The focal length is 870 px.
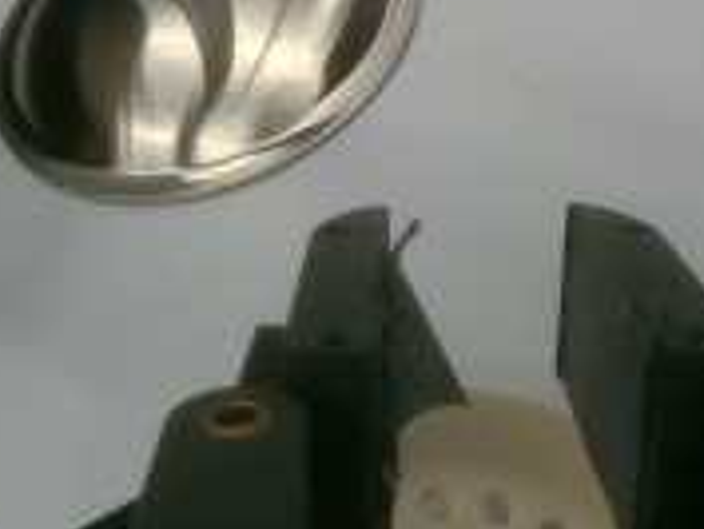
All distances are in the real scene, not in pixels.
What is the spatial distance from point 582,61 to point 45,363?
17.4 cm

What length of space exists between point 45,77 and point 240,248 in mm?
100

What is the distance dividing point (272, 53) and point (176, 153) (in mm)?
44

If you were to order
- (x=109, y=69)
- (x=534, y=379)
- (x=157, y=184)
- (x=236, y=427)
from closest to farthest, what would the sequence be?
(x=236, y=427)
(x=534, y=379)
(x=157, y=184)
(x=109, y=69)

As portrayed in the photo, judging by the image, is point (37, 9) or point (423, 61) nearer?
point (423, 61)

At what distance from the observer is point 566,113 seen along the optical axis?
0.791 ft

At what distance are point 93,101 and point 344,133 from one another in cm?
8.5

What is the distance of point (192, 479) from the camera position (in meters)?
0.064

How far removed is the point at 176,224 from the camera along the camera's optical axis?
25.3 centimetres

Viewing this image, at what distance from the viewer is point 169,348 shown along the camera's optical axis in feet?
0.768

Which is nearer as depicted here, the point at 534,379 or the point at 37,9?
the point at 534,379

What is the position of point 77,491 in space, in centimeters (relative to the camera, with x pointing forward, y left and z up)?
(22.0, 6.7, -5.6)

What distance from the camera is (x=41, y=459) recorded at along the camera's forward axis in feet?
0.744

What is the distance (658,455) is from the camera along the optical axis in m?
0.076

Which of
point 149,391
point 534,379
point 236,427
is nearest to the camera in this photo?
point 236,427

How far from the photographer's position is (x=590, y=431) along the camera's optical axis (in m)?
0.092

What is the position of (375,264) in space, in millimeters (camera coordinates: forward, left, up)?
(93, -3, 0)

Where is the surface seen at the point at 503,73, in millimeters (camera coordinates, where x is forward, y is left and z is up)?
(253, -45, 57)

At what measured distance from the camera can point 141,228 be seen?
256mm

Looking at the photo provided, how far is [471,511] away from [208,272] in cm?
10.8

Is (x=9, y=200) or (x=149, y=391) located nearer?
(x=149, y=391)

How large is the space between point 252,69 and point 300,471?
0.223 metres

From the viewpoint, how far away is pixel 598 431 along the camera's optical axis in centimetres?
9.0
